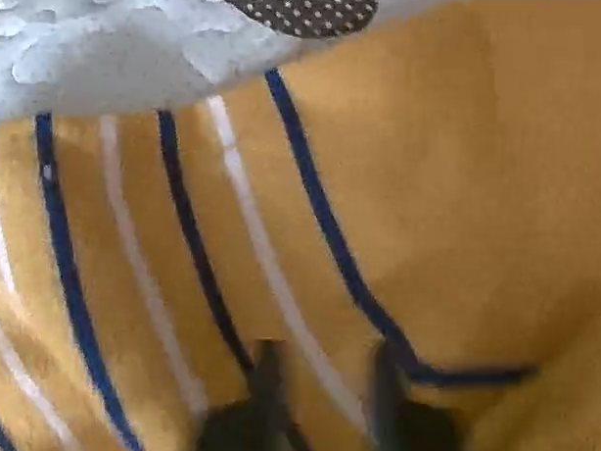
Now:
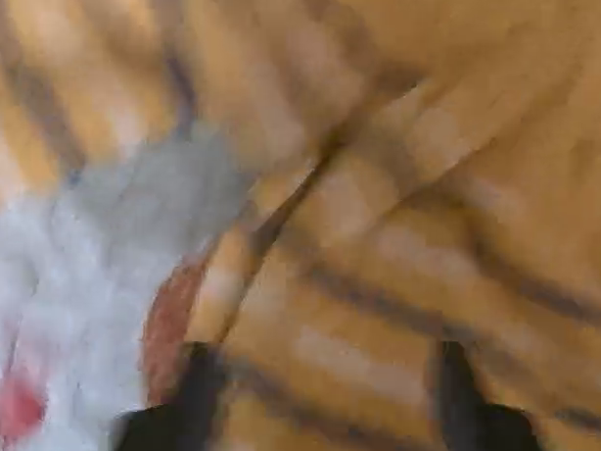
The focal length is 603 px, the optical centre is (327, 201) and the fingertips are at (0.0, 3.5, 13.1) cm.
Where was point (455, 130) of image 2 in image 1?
out of view
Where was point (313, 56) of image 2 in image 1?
[353, 396]
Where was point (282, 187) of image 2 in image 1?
out of view
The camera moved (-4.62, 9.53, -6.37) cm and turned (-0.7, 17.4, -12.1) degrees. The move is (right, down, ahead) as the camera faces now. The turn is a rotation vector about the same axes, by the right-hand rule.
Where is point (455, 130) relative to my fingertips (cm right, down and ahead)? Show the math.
Match in image 1: out of view, so can't triangulate
Depth ≈ 20.9 cm
Right of the camera = (x - centre x) × depth / focal length = (455 - 327) × 20.9 / 603 = 4.4 cm
Down from the camera = (y - centre y) × depth / focal length = (130 - 201) × 20.9 / 603 = -2.5 cm
Offset = (right, down, depth) - fingertips = (4.4, -2.5, 20.9) - (0.0, 3.5, 13.1) = (4.4, -6.0, 7.8) cm
Would closing now pinch that exact spot? no
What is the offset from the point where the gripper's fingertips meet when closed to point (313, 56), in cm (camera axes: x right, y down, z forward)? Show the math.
Match in image 1: (353, 396)
Lens distortion: small
Corrected for the turn = (353, 396) rotated by (0.7, -17.4, 12.1) degrees = (124, 378)
Disparity in y = 378 - 56 = 322 px
Pixels from centre = 378 - 201 = 177 px
Depth = (focal length × move down - pixels from centre × move ahead) / disparity = (603 × 9.53 - 177 × (-6.37)) / 322 = (5746.59 - (-1127.49)) / 322 = 6874.08 / 322 = 21.3 cm
Right of the camera ≈ -0.5 cm
Down from the camera ≈ -5.3 cm
Offset = (right, down, depth) - fingertips = (-0.5, -5.3, 21.3) - (0.0, 3.5, 13.1) = (-0.5, -8.8, 8.2) cm
Would closing now pinch that exact spot? no
